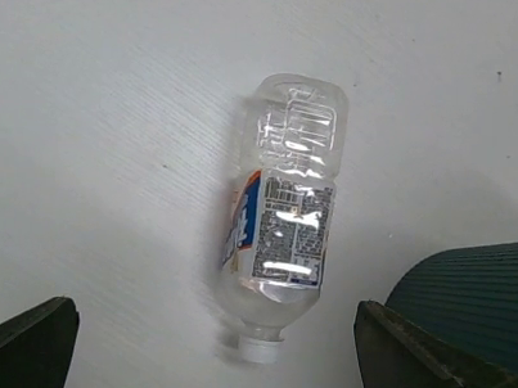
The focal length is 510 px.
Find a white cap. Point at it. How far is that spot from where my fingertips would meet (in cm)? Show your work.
Where the fingertips would meet: pixel (212, 310), depth ≈ 14.9 cm
White cap: pixel (253, 351), depth ≈ 34.3 cm
Ahead = object depth - fingertip depth = 34.3 - 14.9 = 19.4 cm
Right of the fingertips ≈ 2.1 cm
Down from the fingertips ≈ 4.9 cm
Total distance = √(ahead² + right² + down²) = √(19.4² + 2.1² + 4.9²) = 20.1 cm
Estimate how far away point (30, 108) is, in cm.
34.6
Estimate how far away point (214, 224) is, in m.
0.379
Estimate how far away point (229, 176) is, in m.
0.381
